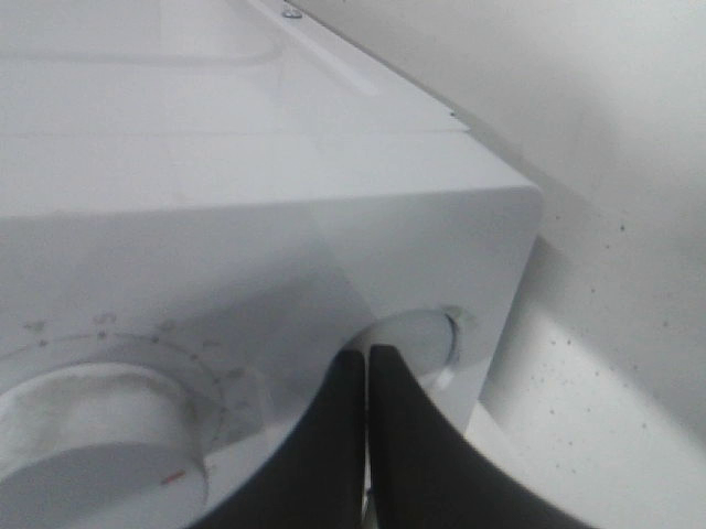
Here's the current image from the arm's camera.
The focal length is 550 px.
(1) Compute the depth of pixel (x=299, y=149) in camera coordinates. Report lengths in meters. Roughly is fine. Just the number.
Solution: 0.11
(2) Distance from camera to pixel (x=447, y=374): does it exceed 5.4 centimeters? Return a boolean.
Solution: True
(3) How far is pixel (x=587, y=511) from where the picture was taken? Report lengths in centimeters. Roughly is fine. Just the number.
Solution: 12
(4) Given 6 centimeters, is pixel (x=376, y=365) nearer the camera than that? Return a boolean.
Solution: False
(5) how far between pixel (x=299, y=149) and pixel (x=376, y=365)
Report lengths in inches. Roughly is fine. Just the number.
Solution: 2
